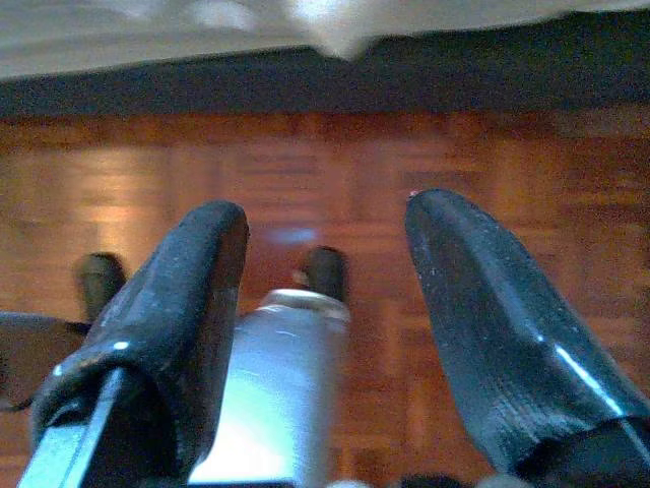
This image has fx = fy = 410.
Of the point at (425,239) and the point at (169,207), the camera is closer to the point at (425,239).
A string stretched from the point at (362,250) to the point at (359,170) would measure 12.8 cm.
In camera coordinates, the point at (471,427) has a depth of 6.9 cm.
